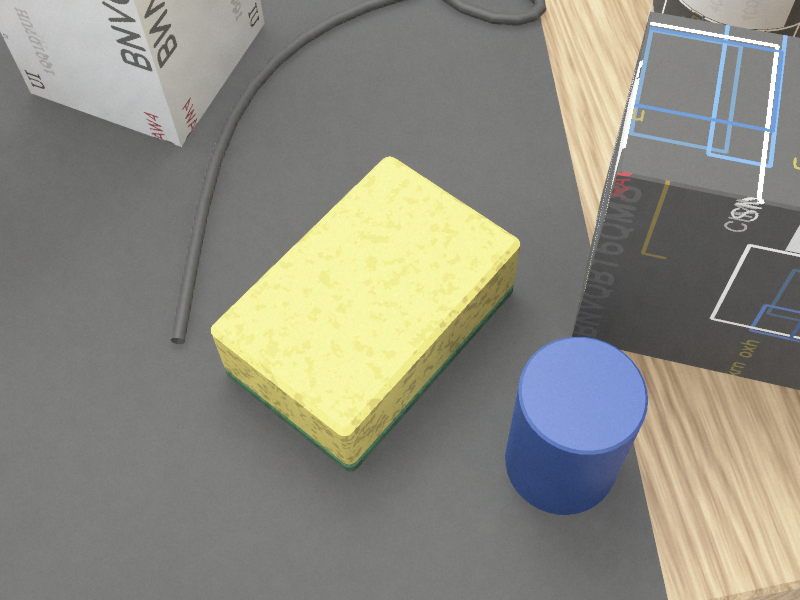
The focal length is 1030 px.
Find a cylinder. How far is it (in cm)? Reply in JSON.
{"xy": [573, 424], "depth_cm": 29.4}
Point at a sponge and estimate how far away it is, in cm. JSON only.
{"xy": [367, 310], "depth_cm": 33.8}
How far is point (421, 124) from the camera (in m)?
0.420
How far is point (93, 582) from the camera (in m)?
0.331
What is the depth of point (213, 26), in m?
0.405
